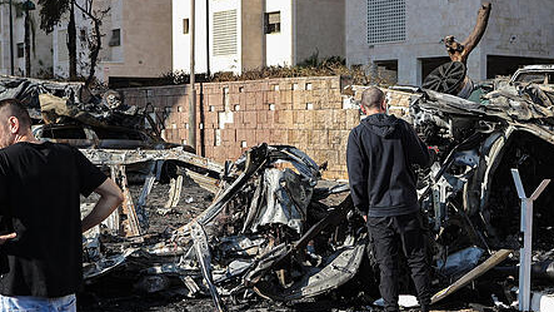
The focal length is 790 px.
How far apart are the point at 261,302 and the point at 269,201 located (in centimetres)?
100

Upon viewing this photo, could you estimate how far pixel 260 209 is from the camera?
711 cm

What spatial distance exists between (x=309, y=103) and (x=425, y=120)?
949 cm

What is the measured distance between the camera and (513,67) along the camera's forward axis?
3533 centimetres

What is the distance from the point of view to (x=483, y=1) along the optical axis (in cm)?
3087

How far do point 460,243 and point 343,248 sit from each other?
127 centimetres

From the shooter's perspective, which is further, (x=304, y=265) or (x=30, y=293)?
(x=304, y=265)

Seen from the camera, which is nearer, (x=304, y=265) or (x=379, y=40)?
(x=304, y=265)

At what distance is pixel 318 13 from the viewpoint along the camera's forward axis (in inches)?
1553

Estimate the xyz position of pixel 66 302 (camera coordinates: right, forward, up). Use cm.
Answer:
(-104, 400, -73)

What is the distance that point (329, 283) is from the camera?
6.98 m

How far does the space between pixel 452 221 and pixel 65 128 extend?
936 centimetres

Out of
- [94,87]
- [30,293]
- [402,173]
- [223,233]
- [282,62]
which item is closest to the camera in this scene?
[30,293]

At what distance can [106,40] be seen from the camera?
4899 centimetres

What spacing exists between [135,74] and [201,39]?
7141 millimetres

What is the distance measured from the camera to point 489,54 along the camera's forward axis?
31.7m

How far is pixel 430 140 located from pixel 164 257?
3518mm

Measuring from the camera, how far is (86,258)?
23.8 feet

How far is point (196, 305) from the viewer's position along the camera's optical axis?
24.2ft

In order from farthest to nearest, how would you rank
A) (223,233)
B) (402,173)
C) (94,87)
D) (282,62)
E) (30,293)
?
1. (282,62)
2. (94,87)
3. (223,233)
4. (402,173)
5. (30,293)

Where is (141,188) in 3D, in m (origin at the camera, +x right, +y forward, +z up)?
(-1.38, 8.21, -0.33)

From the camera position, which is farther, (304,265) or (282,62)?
(282,62)

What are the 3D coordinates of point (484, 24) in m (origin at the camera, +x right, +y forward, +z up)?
(4.23, 15.98, 2.67)
